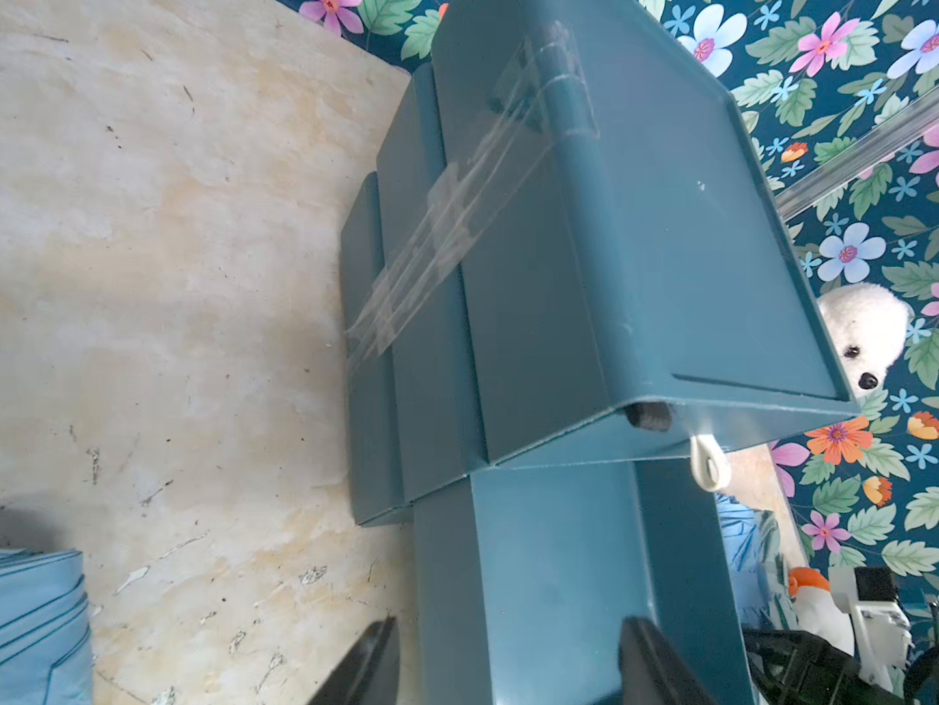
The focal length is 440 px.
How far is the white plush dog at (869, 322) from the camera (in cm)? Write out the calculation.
Actual size ≈ 9.8 cm
Endpoints: (854, 284), (888, 367)
Size in the image = √((888 − 854)² + (367 − 284)²) = 90 px
Distance = focal length × actual size / size in the image = 440 × 9.8 / 90 = 47.9 cm
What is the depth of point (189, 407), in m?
0.244
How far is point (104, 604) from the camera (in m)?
0.202
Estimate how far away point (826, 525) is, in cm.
70.3
